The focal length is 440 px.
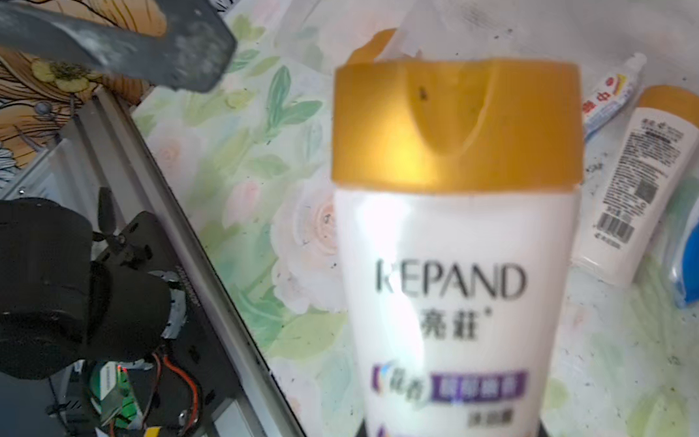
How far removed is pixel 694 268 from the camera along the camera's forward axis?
0.677 feet

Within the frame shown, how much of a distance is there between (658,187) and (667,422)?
0.115 meters

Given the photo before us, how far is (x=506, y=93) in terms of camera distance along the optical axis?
0.194 feet

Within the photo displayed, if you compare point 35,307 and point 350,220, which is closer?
point 350,220

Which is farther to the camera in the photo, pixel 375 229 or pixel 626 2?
pixel 626 2

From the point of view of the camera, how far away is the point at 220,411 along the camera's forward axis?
347 mm

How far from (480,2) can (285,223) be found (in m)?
0.229

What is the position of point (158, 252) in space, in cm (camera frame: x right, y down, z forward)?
(-15.2, 2.3, 41.4)

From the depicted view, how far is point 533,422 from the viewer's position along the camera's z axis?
2.67 inches

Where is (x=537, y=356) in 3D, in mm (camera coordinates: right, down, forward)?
(29, 20, 64)

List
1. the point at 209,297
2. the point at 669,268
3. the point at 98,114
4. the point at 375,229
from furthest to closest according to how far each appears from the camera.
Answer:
1. the point at 98,114
2. the point at 209,297
3. the point at 669,268
4. the point at 375,229

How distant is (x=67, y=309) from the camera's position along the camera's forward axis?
0.957 ft

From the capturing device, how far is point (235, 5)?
491mm

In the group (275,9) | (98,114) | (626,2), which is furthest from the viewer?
(98,114)

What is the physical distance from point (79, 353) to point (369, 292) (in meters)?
0.303

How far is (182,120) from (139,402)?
0.771 feet

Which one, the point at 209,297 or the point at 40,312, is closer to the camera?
the point at 40,312

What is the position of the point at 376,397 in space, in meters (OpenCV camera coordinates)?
(0.005, 0.025, 0.070)

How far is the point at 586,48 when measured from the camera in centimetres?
27.5

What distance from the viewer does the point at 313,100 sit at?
15.41 inches

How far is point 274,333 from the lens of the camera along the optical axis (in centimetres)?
34.6

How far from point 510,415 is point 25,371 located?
312 millimetres

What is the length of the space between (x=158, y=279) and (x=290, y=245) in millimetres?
98
